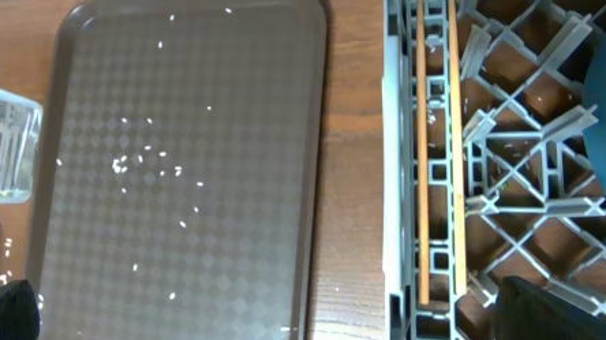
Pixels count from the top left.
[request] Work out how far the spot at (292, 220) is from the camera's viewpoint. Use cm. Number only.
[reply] 38.7
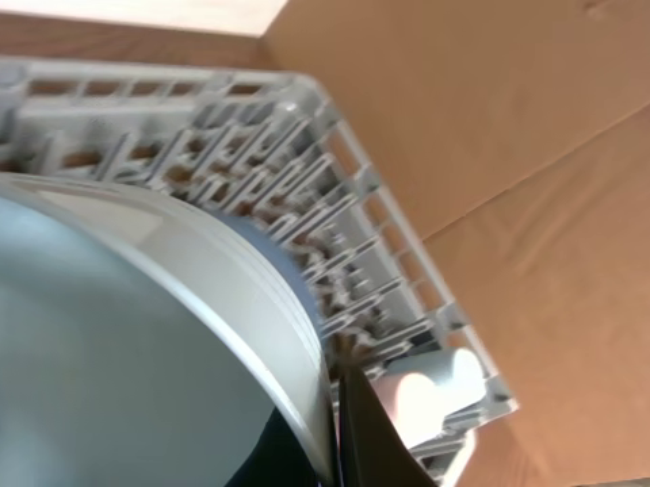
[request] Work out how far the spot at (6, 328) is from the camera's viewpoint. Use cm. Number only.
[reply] 12.2
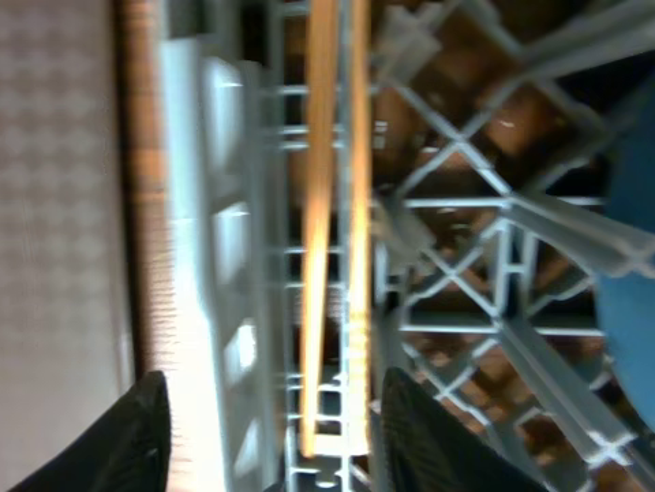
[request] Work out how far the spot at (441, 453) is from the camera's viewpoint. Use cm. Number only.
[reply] 7.3
